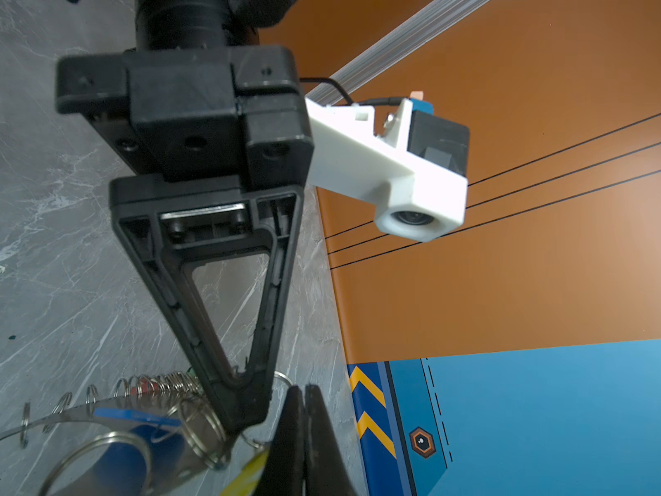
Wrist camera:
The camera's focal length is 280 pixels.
Depth of pixel [391, 80] from the viewer (cm)?
=> Maybe 65.6 centimetres.
Range to pixel [455, 249] (cm)?
=> 55.3 centimetres, roughly.
From the camera's point of view, which is nearer: pixel [612, 237] or pixel [191, 68]?
=> Pixel [191, 68] is nearer the lens.
Please determine how far apart pixel [391, 80] and pixel [612, 237] are. In cm, please.
=> ~48.8 centimetres
Can you tell me which is farther away, pixel [55, 259] or pixel [601, 156]?
=> Farther: pixel [601, 156]
the depth at pixel [213, 72] (cm)?
=> That's 7.1 centimetres.
I need the actual distance from pixel [191, 68] to pixel [455, 249], not the on-screen one. In cm, please.
=> roughly 55.5 centimetres
